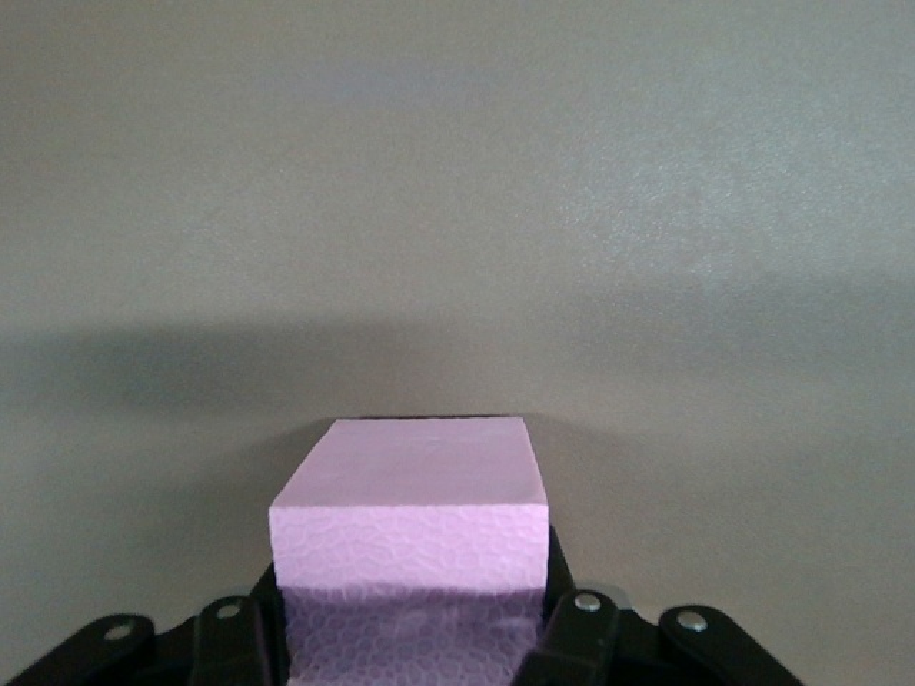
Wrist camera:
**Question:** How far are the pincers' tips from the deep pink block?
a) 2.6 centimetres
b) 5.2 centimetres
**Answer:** b

